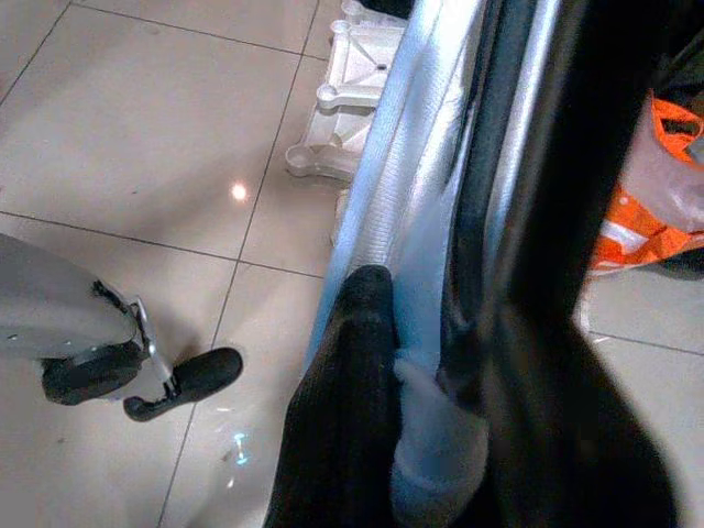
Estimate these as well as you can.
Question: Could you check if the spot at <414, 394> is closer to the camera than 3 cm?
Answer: No

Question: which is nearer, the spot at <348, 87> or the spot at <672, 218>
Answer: The spot at <672, 218>

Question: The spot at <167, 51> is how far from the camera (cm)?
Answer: 101.9 cm

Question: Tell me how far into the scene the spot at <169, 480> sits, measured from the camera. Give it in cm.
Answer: 66.0 cm

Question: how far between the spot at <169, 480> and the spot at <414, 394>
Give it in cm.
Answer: 72.9 cm

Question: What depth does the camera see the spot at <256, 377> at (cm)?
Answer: 73.2 cm

